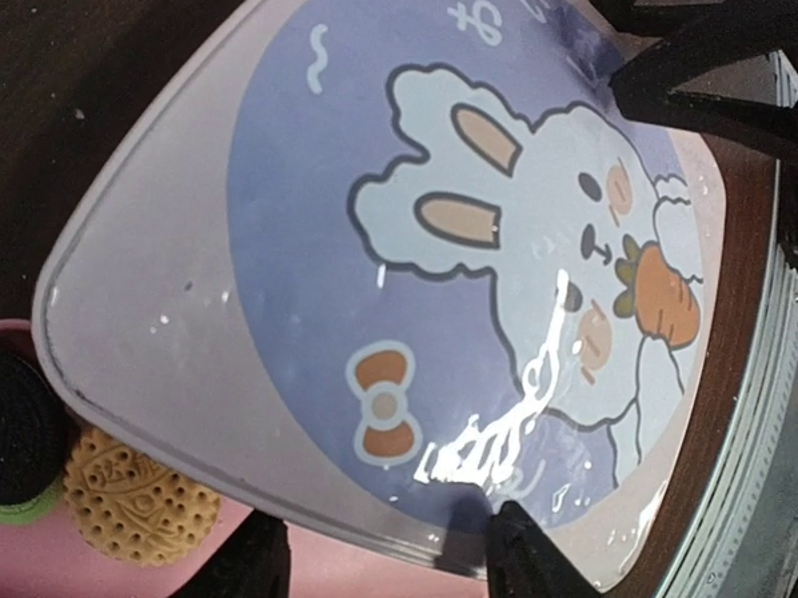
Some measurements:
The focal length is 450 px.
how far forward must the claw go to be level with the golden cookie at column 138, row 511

0.6 centimeters

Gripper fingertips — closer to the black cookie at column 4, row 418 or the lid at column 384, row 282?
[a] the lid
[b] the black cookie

a

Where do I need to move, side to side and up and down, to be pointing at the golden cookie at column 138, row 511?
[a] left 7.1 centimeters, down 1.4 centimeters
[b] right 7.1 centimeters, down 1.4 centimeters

a

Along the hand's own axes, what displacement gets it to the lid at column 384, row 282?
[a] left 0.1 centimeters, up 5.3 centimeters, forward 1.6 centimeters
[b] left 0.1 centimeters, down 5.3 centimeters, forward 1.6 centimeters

a

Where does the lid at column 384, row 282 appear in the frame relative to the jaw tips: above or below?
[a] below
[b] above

b

